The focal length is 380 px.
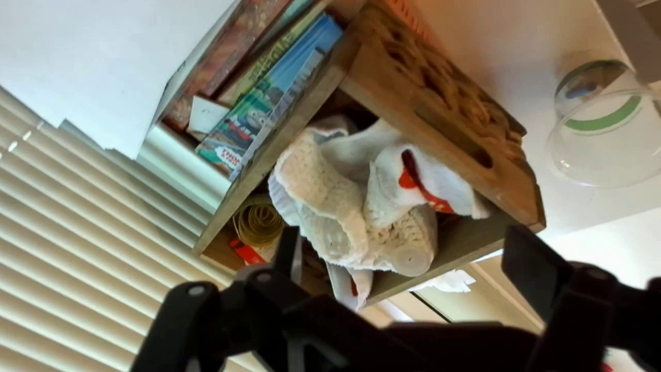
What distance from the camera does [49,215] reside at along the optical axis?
1.308 feet

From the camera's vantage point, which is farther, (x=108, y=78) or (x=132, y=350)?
(x=132, y=350)

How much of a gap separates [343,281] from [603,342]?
1.142 ft

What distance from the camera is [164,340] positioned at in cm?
8.9

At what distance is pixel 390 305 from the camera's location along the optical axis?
0.67 metres

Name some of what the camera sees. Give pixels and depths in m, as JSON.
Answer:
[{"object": "wood-and-wicker crate", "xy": [381, 80], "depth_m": 0.239}, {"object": "coiled tan roll", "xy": [257, 225], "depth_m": 0.456}]

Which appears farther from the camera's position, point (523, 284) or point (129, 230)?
point (129, 230)

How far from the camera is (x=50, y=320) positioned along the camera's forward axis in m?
0.37

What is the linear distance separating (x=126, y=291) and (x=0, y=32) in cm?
27.7

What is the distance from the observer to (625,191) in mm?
448

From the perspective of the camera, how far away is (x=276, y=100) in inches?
15.64

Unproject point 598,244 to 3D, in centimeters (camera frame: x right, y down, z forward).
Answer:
(38.2, 8.1, 54.6)

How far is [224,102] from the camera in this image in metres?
0.43

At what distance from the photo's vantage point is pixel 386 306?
0.67m

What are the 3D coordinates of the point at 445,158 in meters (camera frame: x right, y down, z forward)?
(0.071, -0.019, 0.241)

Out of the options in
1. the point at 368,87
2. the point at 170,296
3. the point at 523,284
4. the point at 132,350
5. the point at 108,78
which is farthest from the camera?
the point at 132,350

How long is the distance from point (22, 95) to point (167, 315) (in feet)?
1.42
